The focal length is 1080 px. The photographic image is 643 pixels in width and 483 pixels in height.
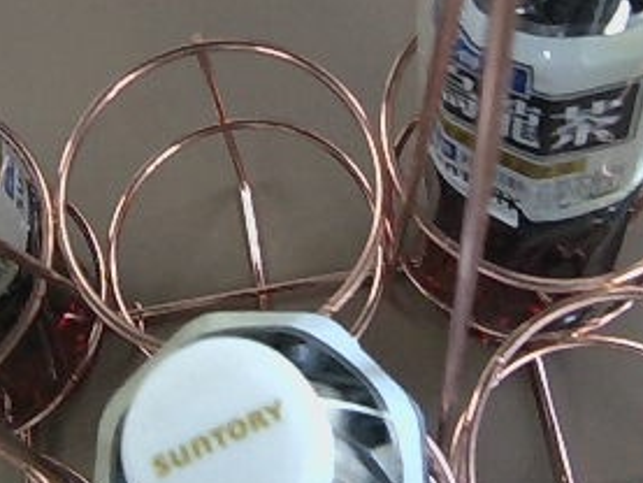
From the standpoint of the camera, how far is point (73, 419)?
1.241 ft

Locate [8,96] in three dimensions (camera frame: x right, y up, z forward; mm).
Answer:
(-122, 57, 416)

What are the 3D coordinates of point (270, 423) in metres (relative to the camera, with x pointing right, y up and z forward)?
(-0.008, -0.027, 0.162)

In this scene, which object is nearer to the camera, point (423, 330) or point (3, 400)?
point (3, 400)

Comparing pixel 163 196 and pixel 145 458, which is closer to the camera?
pixel 145 458

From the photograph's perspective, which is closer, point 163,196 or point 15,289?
point 15,289

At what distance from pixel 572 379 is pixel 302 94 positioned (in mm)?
143

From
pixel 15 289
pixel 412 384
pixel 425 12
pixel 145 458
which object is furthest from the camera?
pixel 412 384

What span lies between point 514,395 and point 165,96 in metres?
0.170

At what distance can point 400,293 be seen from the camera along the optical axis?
15.16 inches

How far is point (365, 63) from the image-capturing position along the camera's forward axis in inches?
16.28

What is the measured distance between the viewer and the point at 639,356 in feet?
1.235

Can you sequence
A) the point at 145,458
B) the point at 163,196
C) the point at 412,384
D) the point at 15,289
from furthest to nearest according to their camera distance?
1. the point at 163,196
2. the point at 412,384
3. the point at 15,289
4. the point at 145,458

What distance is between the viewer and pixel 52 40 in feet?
1.385

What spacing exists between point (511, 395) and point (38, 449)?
162mm

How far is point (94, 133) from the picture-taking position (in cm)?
41.0

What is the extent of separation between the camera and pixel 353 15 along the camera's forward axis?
0.419 metres

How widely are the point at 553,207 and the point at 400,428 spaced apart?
9.3 cm

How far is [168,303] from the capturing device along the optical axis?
391mm

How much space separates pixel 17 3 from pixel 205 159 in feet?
0.345

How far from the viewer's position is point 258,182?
1.322ft

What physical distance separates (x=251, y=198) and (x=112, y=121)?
63 mm

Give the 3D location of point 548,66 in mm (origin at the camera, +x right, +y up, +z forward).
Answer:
(46, 36, 219)
